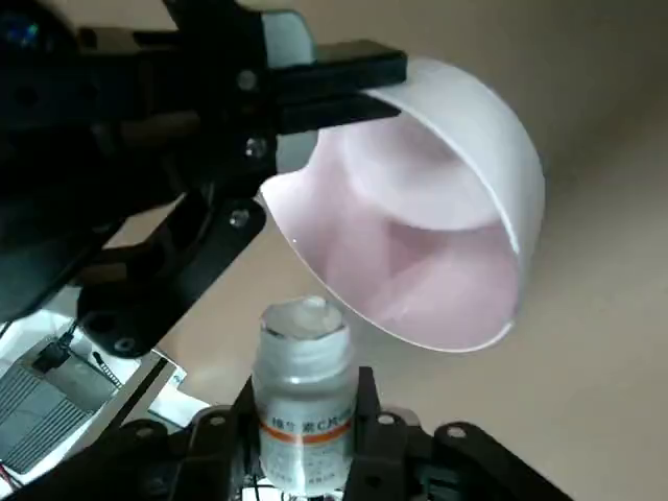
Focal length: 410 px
1. For this image, determine the depth of the vitamin box seen at x=301, y=402. [centimetres]
Around 11.3 cm.
2. Determine whether point x=297, y=422 or point x=605, y=253 is closer to the camera.
Point x=297, y=422.
3. Checking: how far is point x=297, y=422 from the vitamin box seen at x=301, y=402? [centimetres]
Around 0.6 cm.
